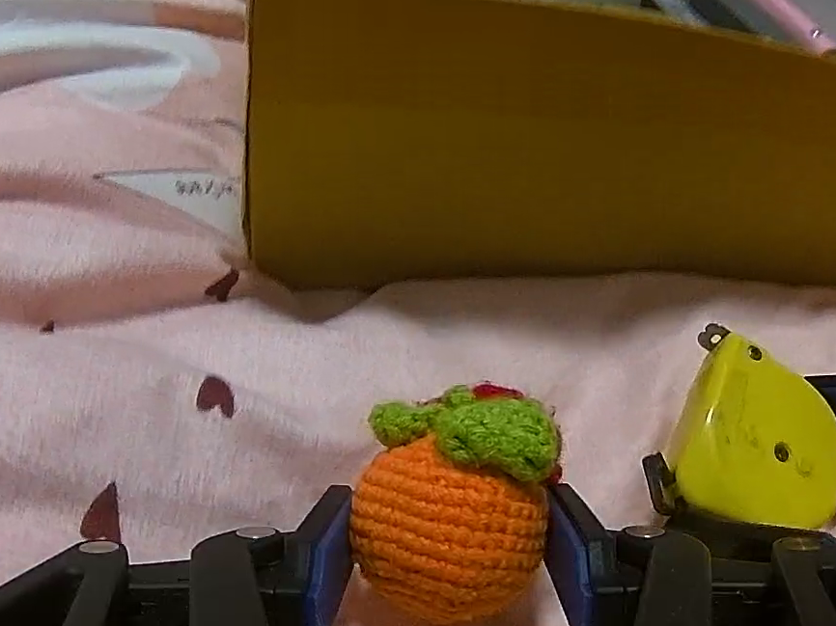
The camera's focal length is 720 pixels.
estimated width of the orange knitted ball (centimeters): 3.7
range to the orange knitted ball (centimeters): 12.5
